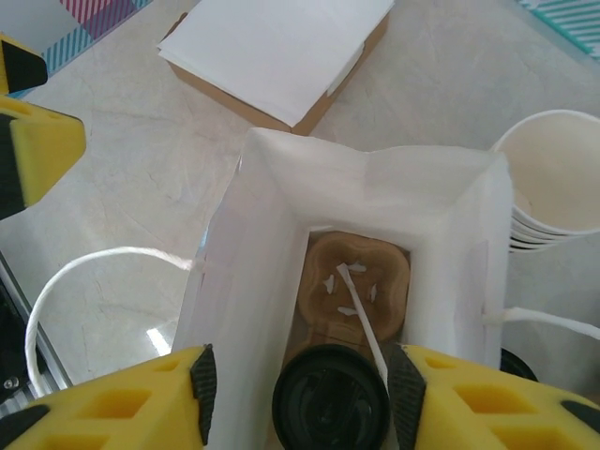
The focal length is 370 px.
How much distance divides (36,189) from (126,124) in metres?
0.39

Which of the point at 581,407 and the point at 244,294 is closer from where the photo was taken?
the point at 581,407

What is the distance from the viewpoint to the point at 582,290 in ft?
1.25

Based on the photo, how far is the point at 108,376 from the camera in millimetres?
73

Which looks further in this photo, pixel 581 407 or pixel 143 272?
pixel 143 272

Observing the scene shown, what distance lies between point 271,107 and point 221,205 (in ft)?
0.87

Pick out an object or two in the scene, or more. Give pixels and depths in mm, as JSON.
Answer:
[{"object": "round black lid", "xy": [330, 398], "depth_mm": 267}, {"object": "white stick", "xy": [361, 314], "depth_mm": 383}, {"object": "white-lined paper bag", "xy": [281, 187], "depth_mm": 239}, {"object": "brown cardboard carrier", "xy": [361, 267], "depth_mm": 404}]

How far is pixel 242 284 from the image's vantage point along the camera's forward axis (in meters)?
0.22

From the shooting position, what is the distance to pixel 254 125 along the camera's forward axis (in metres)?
0.47

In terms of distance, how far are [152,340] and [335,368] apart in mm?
248

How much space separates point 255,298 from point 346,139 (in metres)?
0.27

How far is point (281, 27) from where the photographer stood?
16.84 inches

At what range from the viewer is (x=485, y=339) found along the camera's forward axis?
0.471ft

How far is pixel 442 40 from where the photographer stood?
46.9cm

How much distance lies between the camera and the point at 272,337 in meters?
0.31

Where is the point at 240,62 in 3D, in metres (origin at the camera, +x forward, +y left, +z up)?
(0.423, 0.064, 0.189)

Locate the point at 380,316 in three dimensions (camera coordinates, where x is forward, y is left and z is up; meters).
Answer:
(0.375, -0.086, -0.092)

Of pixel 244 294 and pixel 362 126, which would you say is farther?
pixel 362 126
